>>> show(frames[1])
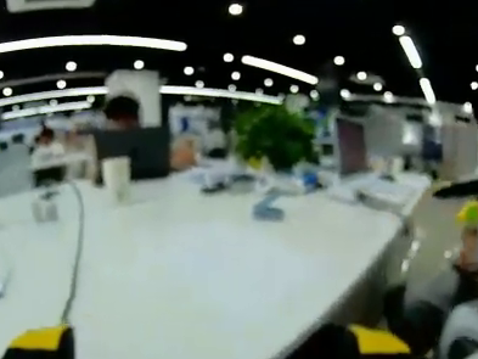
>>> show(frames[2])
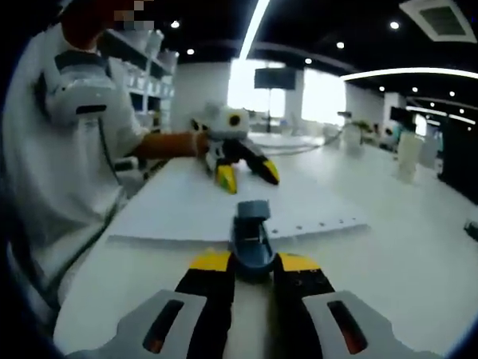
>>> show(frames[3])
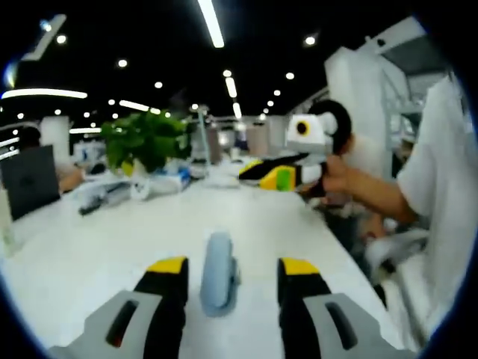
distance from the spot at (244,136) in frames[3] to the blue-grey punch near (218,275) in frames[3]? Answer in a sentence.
The straight-line distance between the spot at (244,136) in frames[3] and the blue-grey punch near (218,275) in frames[3] is 21.1 feet.
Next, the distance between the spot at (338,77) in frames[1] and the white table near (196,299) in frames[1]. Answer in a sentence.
The segment joining the spot at (338,77) in frames[1] and the white table near (196,299) in frames[1] has a length of 7.4 feet.
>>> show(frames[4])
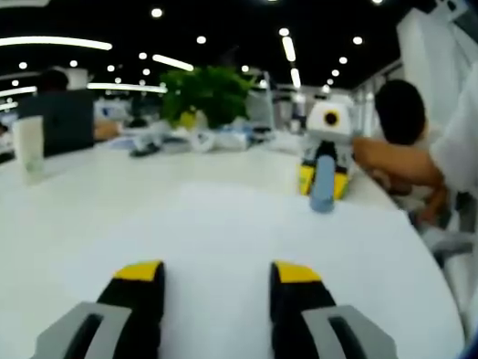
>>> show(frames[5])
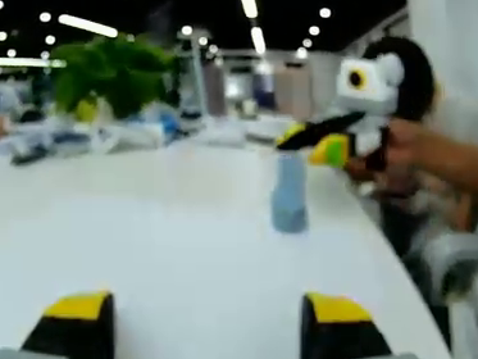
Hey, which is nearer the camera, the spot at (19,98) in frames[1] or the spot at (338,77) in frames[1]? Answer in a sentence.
From the camera's viewpoint, the closer of the spot at (19,98) in frames[1] and the spot at (338,77) in frames[1] is the spot at (338,77) in frames[1].
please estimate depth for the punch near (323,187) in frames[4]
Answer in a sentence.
Seen from the camera, the punch near (323,187) in frames[4] lies at a depth of 0.7 feet.
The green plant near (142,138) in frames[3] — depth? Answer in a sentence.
The distance from the camera to the green plant near (142,138) in frames[3] comes out to 1.2 feet.
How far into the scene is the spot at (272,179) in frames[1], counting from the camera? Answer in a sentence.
The spot at (272,179) in frames[1] appears at a camera distance of 2.7 feet.
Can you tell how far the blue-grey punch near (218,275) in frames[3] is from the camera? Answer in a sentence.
The camera is separated from the blue-grey punch near (218,275) in frames[3] by 0.3 feet.
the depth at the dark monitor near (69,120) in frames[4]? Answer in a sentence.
Measured from the camera, the dark monitor near (69,120) in frames[4] is 1.5 feet away.
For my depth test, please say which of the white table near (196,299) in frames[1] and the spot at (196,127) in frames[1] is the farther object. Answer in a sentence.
Out of the white table near (196,299) in frames[1] and the spot at (196,127) in frames[1], the one further from the camera is the spot at (196,127) in frames[1].
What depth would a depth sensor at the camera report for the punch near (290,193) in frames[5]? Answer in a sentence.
The estimated depth of the punch near (290,193) in frames[5] from the camera is 0.7 feet.
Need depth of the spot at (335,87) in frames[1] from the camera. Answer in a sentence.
Along the camera's viewing axis, the spot at (335,87) in frames[1] is 6.6 feet out.
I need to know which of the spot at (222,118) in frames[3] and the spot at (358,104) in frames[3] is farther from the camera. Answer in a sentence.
Between the spot at (222,118) in frames[3] and the spot at (358,104) in frames[3], the one lying at greater depth is the spot at (222,118) in frames[3].
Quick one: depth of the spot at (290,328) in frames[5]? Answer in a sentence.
The distance from the camera to the spot at (290,328) in frames[5] comes out to 0.4 feet.
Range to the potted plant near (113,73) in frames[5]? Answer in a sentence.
From where the picture was taken, the potted plant near (113,73) in frames[5] is about 1.5 feet away.
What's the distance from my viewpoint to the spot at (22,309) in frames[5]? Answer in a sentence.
The range from the camera to the spot at (22,309) in frames[5] is 0.3 feet.
